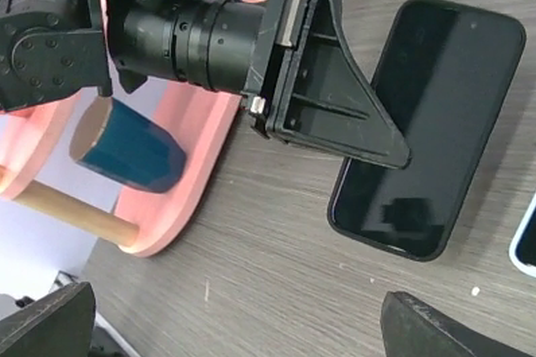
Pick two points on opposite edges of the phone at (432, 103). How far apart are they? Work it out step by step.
True size ≈ 15.1 cm
Endpoints: (376, 247), (470, 7)
Size in pixels = √((470 - 376)² + (247 - 7)²) = 258 px
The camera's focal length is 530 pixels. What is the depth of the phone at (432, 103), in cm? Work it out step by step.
Distance = focal length × true size / size in pixels = 530 × 15.1 / 258 = 31.0 cm
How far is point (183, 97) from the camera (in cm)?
67.9
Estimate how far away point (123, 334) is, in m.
0.632
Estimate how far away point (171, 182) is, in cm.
60.4
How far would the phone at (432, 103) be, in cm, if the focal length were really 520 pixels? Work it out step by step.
Distance = focal length × true size / size in pixels = 520 × 15.1 / 258 = 30.4 cm
